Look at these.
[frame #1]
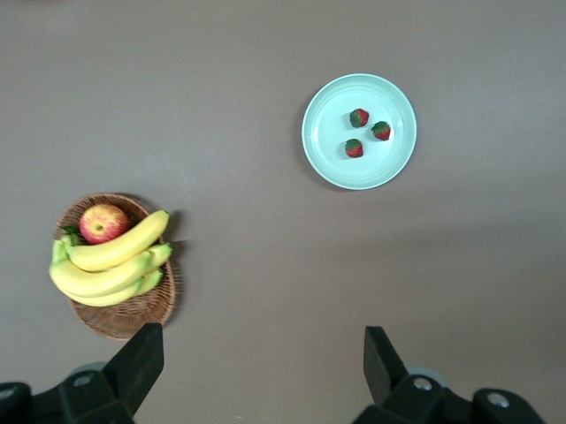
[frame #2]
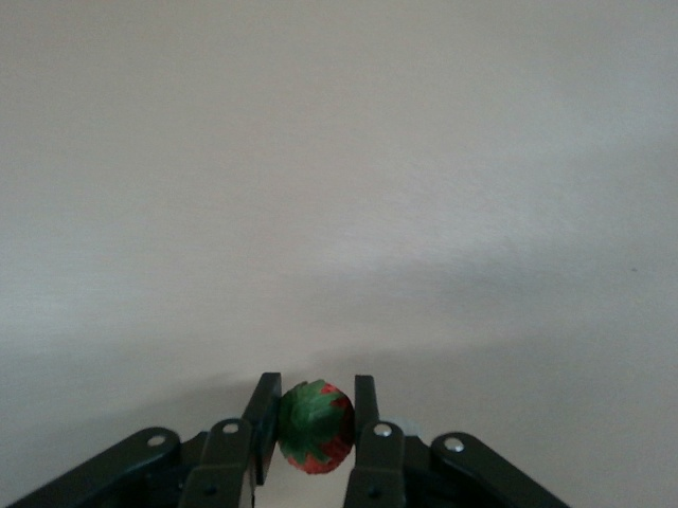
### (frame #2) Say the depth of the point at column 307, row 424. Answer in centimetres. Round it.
14 cm

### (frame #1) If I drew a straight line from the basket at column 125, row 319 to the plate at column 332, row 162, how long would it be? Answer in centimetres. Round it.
49 cm

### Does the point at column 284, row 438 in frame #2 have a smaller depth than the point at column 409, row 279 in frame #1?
yes

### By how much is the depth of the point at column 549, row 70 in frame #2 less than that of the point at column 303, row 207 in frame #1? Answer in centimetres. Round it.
36 cm

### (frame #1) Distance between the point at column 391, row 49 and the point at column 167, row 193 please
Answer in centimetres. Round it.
48 cm

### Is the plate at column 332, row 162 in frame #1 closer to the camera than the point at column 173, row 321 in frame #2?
no

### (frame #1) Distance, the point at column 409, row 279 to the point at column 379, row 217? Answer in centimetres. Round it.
13 cm

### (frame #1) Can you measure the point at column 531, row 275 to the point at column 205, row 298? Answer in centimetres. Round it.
62 cm

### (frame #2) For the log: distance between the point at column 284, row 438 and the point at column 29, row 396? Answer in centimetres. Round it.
14 cm

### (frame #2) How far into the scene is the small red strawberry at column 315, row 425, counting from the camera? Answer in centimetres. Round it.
14 cm

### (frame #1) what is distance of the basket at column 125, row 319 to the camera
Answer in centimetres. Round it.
65 cm

